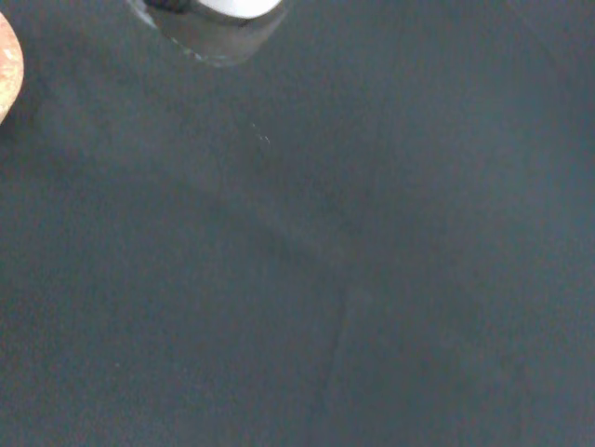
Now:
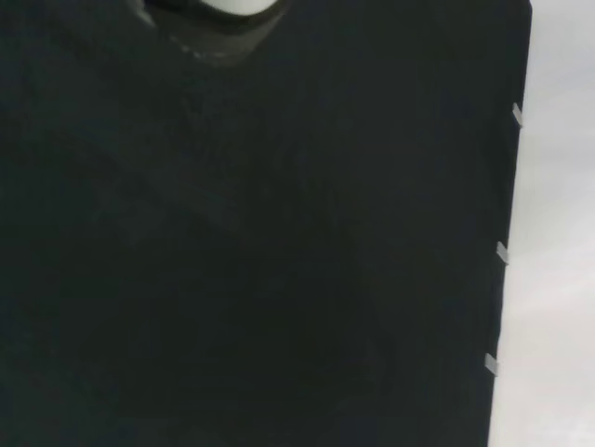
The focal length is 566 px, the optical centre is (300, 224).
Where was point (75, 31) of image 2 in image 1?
[140, 72]
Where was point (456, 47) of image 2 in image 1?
[544, 39]
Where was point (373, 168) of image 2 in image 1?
[466, 172]
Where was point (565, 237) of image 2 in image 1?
out of view
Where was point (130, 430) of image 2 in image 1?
out of view
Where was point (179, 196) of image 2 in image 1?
[259, 219]
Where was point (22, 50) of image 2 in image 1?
[92, 96]
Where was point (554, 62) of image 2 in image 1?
out of view
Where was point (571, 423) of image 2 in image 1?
out of view
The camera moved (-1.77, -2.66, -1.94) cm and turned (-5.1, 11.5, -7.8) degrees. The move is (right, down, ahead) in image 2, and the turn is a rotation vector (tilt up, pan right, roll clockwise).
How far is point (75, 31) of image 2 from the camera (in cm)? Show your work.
Match in image 1: (140, 72)
Lens distortion: small
Without the rotation = (140, 72) rotated by (5.1, -11.5, 7.8) degrees = (30, -29)
Shift in y = -29 - 31 = -60 px
Pixels from centre = -29 - 224 = -253 px
Depth = (focal length · move down - pixels from centre · move ahead) / shift = (566 · (-2.66) - (-253) · (-1.94)) / (-60) = (-1505.56 - 490.82) / (-60) = -1996.38 / (-60) = 33.3 cm
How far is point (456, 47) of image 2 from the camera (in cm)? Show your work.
Match in image 1: (544, 39)
Lens distortion: small
Without the rotation = (544, 39) rotated by (5.1, -11.5, 7.8) degrees = (449, 23)
Shift in y = 23 - 47 = -24 px
Pixels from centre = 23 - 224 = -201 px
Depth = (focal length · move down - pixels from centre · move ahead) / shift = (566 · (-2.66) - (-201) · (-1.94)) / (-24) = (-1505.56 - 389.94) / (-24) = -1895.5 / (-24) = 79.0 cm
